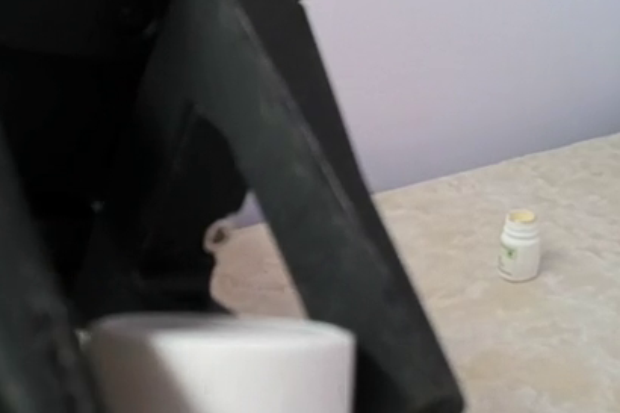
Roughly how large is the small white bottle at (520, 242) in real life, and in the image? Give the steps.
Physical span ~ 5.4 cm
Edges: (517, 282), (524, 210)
Span in the image = sqrt((524 - 517)**2 + (282 - 210)**2) = 72 px
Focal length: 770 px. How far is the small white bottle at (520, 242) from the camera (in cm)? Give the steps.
Distance from the camera = focal length * physical span / span in the image = 770 * 5.4 / 72 = 57.8 cm
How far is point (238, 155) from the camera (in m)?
0.106
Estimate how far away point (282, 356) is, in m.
0.072
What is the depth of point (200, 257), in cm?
13.6
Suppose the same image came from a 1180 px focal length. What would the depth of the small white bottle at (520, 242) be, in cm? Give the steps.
Distance from the camera = focal length * physical span / span in the image = 1180 * 5.4 / 72 = 88.5 cm
